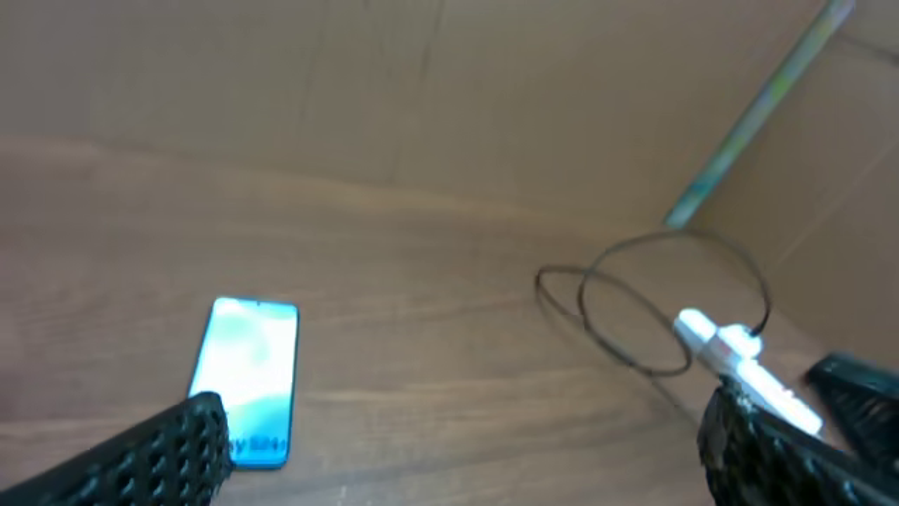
- how much distance between gripper fingers and the phone at [245, 371]
- about 12.4 in
